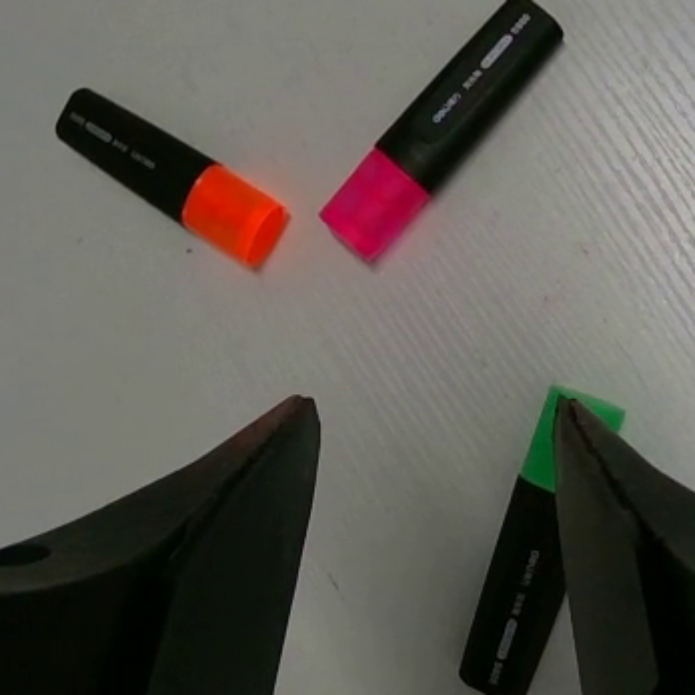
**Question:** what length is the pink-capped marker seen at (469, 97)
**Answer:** Looks like 105 mm.

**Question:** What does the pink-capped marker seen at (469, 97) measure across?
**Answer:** 25 mm, roughly.

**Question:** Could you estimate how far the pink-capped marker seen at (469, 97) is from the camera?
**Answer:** Its depth is about 269 mm.

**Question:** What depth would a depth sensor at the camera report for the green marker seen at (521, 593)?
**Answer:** 257 mm or so.

